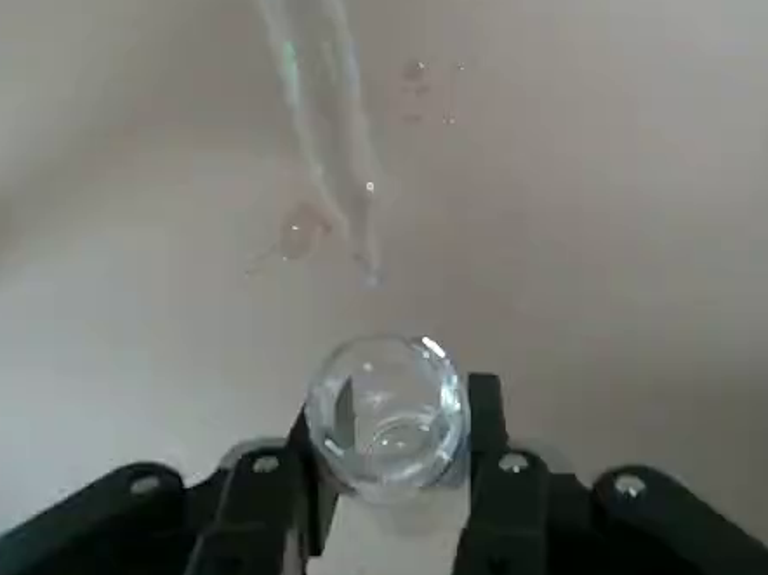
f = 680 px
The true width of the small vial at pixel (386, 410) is 3.0 cm.
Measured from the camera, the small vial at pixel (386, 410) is 13.3 cm away.
